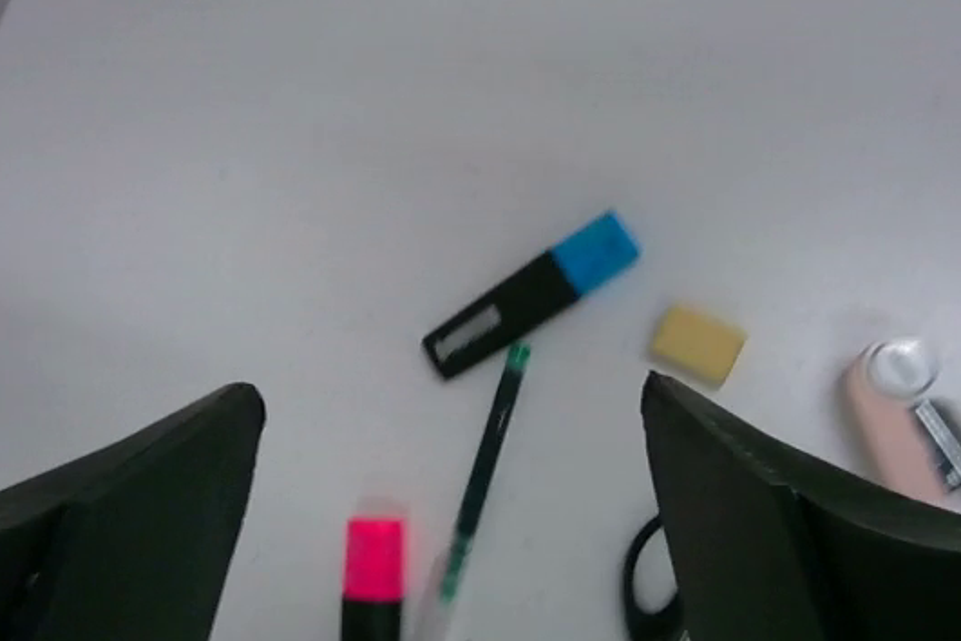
Someone directly behind the camera, looking where it looks, wants to face the cream eraser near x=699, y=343. Should they turn right or left?
=> right
If an object at the centre and the cream eraser were listed from right to left, would the cream eraser be listed after or before the centre object?
=> before
